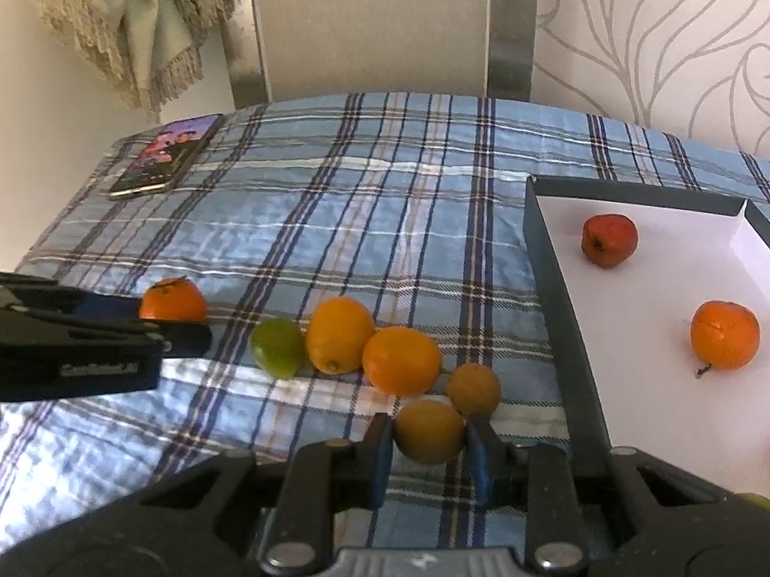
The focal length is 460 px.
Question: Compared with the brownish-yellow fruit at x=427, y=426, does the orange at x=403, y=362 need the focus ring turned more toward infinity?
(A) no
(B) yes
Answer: B

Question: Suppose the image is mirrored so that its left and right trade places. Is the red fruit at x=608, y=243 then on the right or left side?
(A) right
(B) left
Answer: B

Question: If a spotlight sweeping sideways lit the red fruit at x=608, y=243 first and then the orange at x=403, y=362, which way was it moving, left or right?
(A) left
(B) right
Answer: A

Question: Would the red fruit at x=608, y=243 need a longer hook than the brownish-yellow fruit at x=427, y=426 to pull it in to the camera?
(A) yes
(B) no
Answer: A

